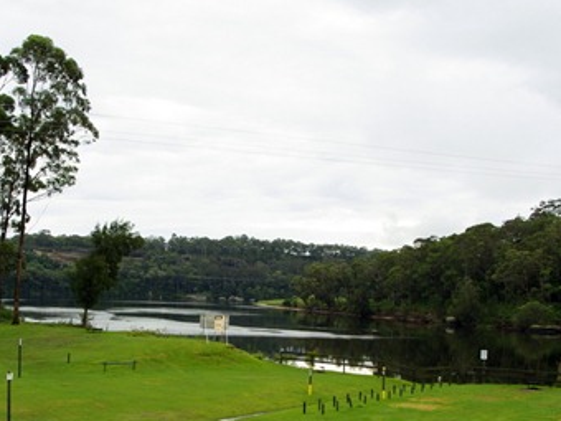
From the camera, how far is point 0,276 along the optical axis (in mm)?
64243

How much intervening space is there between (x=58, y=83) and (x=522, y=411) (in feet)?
128

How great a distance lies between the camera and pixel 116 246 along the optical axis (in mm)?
62902

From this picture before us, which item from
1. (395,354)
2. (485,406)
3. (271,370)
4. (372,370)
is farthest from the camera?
(395,354)

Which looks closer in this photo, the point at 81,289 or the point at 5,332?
the point at 5,332

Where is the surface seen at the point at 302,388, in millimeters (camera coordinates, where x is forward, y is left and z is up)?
(39134, -1055, -8589)

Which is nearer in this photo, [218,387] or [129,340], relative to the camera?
[218,387]

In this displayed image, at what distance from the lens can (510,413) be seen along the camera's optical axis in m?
33.6

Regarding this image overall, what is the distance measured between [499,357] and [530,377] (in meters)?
24.9

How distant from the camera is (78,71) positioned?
5789 cm

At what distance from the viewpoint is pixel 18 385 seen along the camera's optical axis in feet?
111

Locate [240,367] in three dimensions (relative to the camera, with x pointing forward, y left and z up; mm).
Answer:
(46845, 2357, -9086)

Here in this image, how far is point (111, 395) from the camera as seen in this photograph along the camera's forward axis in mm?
32831

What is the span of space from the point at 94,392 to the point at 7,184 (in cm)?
2911

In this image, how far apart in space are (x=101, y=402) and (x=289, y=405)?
317 inches

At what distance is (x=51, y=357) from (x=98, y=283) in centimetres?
1813

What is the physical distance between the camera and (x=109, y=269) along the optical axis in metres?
63.0

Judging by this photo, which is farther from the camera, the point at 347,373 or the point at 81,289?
the point at 81,289

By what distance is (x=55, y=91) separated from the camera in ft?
188

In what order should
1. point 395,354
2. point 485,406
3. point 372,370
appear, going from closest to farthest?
point 485,406 → point 372,370 → point 395,354

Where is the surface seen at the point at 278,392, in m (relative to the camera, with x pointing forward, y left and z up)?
(37.11, 0.13, -8.31)

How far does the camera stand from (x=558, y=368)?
65030 mm

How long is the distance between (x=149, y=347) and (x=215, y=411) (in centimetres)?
1674
